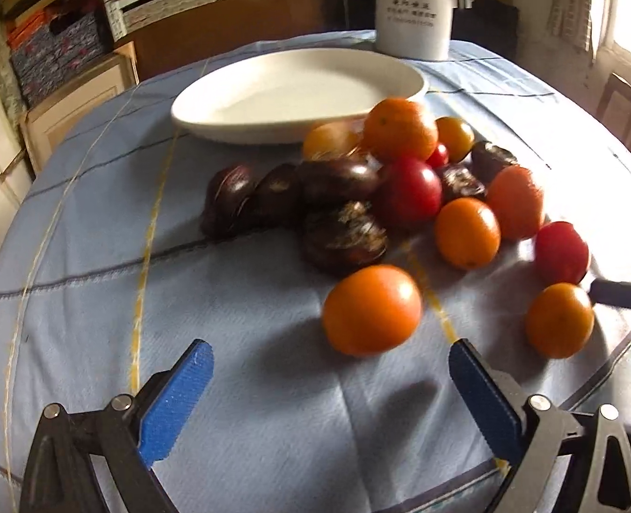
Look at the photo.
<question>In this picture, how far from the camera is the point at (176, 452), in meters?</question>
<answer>0.099 m.</answer>
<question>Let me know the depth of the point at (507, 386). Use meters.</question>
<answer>0.070 m from the camera.</answer>
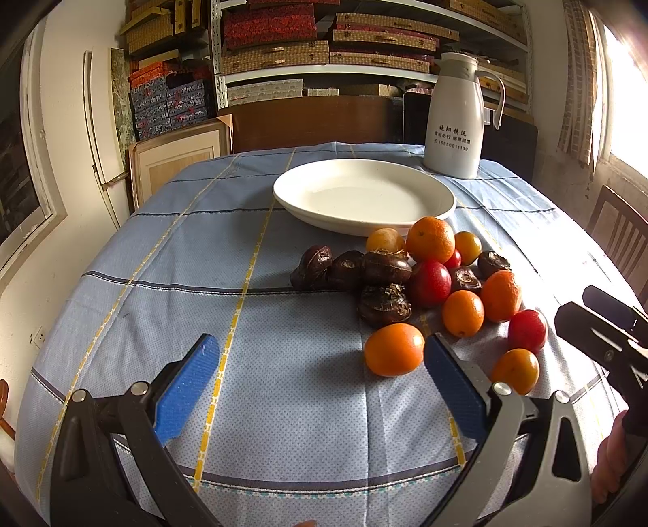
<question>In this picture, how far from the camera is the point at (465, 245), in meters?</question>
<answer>0.229 m.</answer>
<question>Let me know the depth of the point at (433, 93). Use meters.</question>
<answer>0.417 m from the camera.</answer>
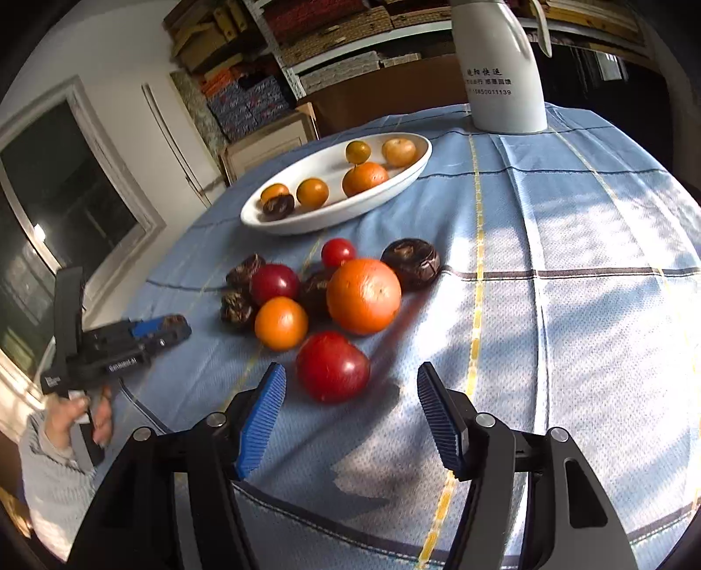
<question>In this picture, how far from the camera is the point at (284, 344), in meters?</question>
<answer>0.167 m.</answer>
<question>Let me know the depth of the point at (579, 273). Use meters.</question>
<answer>0.132 m from the camera.</answer>
